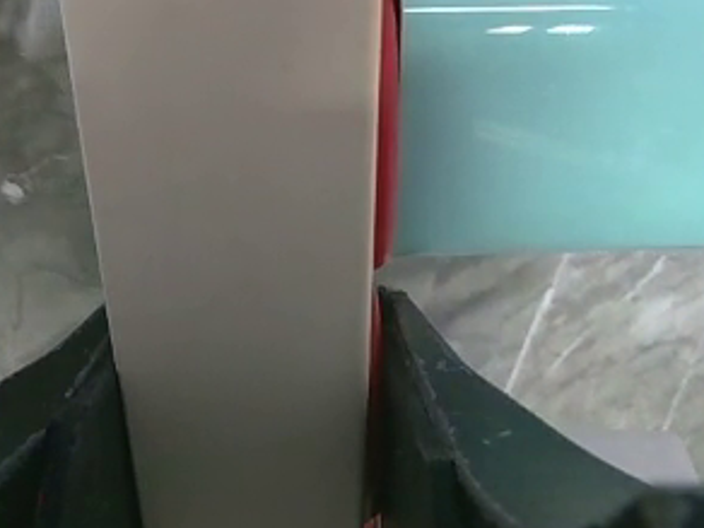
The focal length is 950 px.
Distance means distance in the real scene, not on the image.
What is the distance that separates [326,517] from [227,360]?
29 millimetres

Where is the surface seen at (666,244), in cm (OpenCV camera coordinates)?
(3.9, -0.3, 11.9)

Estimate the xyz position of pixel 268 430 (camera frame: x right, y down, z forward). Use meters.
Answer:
(-0.010, 0.019, 0.111)

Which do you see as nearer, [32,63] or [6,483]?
[6,483]

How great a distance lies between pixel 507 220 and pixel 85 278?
0.294 feet

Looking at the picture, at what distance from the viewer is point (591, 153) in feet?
0.361

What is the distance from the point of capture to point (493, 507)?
6.5 centimetres

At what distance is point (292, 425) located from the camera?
4.34 inches

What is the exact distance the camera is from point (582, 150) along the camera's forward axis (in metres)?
0.110

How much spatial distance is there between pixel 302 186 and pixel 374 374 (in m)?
0.040

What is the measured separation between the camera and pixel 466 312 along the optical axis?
0.232m

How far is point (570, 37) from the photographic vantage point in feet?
0.330

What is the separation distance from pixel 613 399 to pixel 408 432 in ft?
0.655

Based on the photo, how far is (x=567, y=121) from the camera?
4.21 inches

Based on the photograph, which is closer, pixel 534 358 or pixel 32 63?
pixel 32 63

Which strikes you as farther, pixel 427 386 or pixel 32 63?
pixel 32 63

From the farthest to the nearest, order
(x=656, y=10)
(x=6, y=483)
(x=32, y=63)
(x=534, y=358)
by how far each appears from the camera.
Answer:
(x=534, y=358) > (x=32, y=63) > (x=656, y=10) > (x=6, y=483)

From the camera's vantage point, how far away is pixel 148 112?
0.084 meters

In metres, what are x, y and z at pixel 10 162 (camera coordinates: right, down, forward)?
(-0.058, -0.017, 0.156)

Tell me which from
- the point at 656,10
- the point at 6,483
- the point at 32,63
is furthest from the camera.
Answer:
the point at 32,63

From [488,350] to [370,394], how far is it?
0.126 metres

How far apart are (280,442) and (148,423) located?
16 mm

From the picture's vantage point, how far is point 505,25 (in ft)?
0.327
